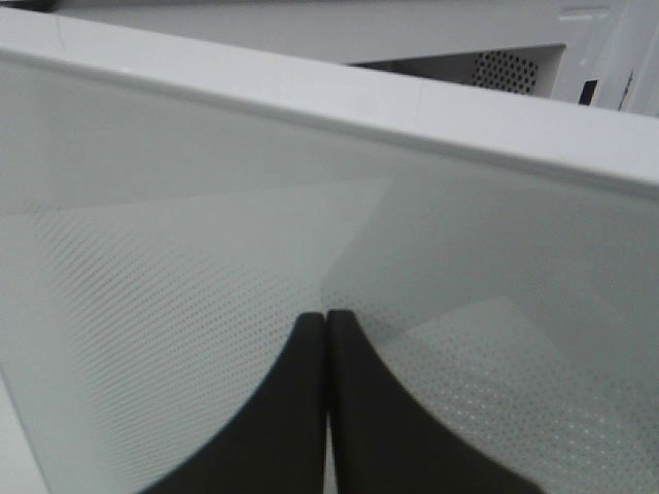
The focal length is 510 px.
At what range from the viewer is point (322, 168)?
108 millimetres

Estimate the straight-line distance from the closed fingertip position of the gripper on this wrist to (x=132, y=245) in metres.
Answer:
0.064

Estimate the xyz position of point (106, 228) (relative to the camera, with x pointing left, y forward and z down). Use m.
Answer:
(0.062, 0.143, 0.001)

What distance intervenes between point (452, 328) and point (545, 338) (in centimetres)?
1.9

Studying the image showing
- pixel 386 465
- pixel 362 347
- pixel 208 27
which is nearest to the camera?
pixel 386 465

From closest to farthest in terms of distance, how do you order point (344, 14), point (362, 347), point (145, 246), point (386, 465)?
point (386, 465) < point (362, 347) < point (145, 246) < point (344, 14)

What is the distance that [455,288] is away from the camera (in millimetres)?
109

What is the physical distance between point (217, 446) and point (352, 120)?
0.207ft

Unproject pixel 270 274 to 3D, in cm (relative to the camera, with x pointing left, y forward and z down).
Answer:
(1.4, 12.7, 1.2)

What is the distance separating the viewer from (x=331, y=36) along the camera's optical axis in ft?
0.741

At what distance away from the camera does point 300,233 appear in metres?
0.118

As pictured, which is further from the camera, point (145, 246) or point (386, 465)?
point (145, 246)

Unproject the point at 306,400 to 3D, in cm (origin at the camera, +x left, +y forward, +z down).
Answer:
(0.3, 8.2, 2.8)

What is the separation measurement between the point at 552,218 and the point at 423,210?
0.024 metres

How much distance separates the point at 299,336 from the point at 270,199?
33 mm

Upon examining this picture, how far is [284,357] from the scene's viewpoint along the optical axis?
0.313 feet

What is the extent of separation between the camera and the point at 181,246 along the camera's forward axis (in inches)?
5.30

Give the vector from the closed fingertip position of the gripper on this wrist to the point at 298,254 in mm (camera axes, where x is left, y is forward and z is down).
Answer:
(7, 0, -25)

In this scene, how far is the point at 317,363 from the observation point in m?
0.093

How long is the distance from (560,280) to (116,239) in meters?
0.114

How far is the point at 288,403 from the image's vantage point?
0.264 feet

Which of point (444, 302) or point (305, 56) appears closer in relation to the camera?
point (444, 302)

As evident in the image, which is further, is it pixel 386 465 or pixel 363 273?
pixel 363 273

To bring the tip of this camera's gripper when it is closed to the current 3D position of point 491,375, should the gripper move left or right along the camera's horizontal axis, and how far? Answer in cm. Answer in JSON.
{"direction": "right", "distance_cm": 3.7}

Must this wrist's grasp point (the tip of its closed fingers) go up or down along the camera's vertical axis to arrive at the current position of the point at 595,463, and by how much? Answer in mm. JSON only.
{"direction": "down", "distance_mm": 21}

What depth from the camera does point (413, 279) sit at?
0.366 feet
